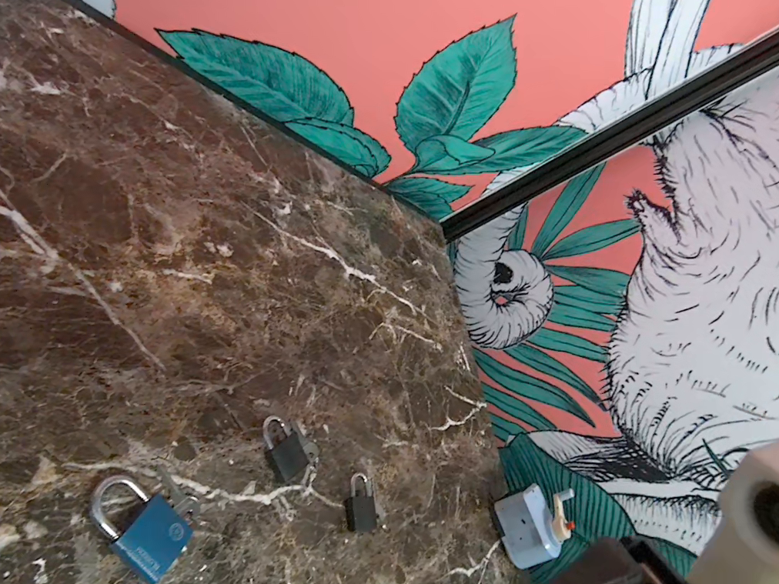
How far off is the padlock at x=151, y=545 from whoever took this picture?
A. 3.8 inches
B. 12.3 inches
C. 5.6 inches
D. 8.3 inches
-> B.
